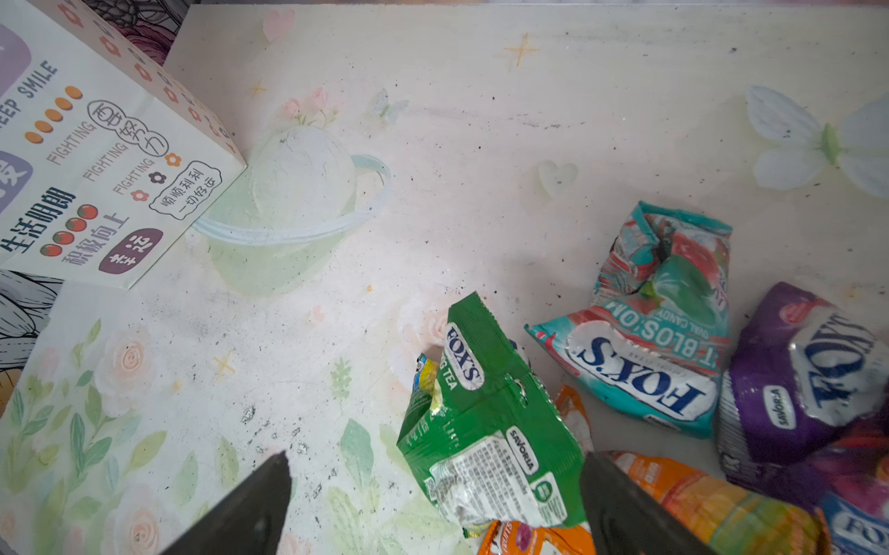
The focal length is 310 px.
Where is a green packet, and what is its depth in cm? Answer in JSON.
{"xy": [489, 447], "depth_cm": 15.8}
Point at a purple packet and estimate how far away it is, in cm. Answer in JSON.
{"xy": [804, 380], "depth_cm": 16.8}
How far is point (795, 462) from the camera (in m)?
0.174
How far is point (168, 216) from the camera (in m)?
0.361
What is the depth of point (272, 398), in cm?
30.5
